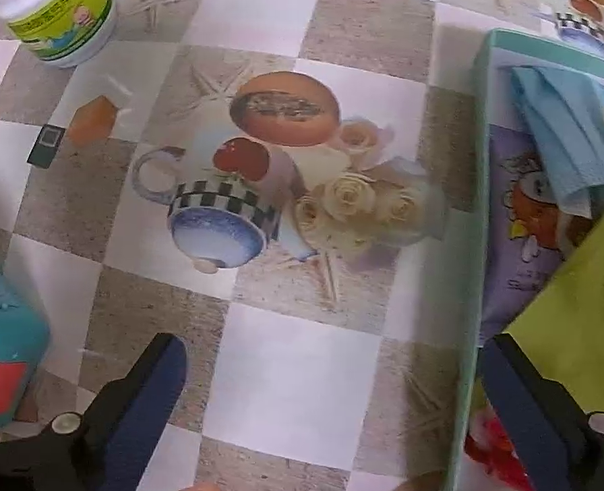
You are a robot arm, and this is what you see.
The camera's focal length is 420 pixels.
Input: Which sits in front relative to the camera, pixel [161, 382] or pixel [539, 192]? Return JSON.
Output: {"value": "pixel [161, 382]"}
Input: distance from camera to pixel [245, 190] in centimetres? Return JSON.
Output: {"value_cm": 18.3}
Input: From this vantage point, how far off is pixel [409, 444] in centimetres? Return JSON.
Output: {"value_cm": 16.1}
